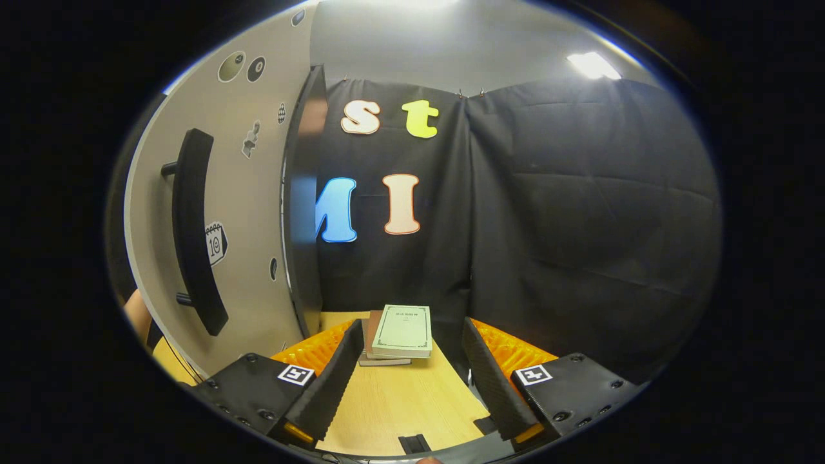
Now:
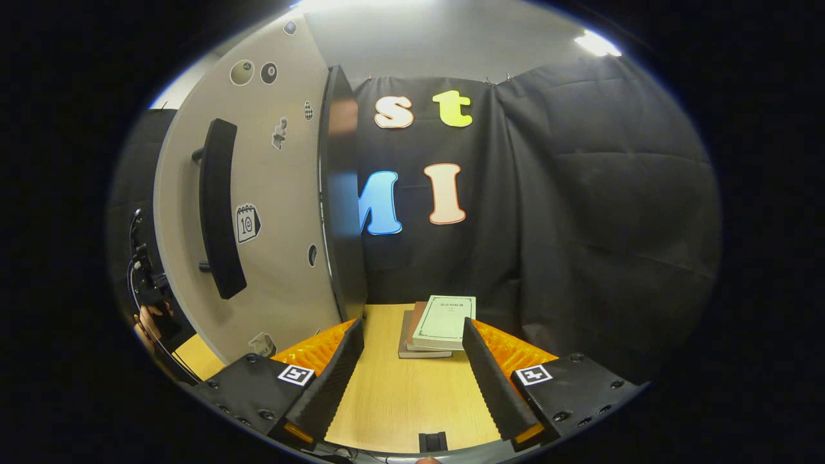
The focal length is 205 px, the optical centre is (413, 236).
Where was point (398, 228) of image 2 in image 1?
[353, 237]
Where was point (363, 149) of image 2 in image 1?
[325, 153]
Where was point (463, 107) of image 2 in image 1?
[430, 118]
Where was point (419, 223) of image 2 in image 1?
[374, 232]
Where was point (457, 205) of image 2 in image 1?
[412, 216]
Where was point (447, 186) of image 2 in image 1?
[404, 197]
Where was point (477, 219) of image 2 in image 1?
[431, 231]
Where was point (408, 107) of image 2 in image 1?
[376, 113]
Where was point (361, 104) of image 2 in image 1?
[331, 105]
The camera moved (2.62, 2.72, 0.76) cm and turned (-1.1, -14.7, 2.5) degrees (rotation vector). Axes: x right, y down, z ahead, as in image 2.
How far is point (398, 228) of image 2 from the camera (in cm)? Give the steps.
In image 1: (353, 237)
Lens distortion: small
Corrected for the turn = (353, 237) rotated by (1.1, 14.7, -2.5) degrees = (407, 234)
Disparity in x = 407 - 398 = 9 px, too small to triangulate
Depth: about 77.8 cm
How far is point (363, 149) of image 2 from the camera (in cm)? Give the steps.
In image 1: (325, 153)
Lens distortion: too large to triangulate
Depth: about 76.0 cm
